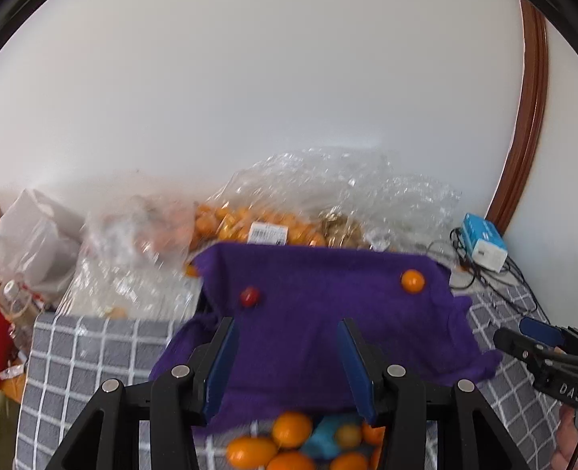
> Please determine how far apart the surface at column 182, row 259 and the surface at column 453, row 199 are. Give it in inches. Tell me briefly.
Estimated: 17.8 in.
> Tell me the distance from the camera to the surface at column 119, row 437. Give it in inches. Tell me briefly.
Roughly 1.5 in from the viewpoint.
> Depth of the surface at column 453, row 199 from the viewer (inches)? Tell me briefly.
14.7 in.
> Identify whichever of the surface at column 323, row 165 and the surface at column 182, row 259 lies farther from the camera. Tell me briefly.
Farther: the surface at column 323, row 165
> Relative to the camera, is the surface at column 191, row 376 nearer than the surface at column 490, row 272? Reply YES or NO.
YES
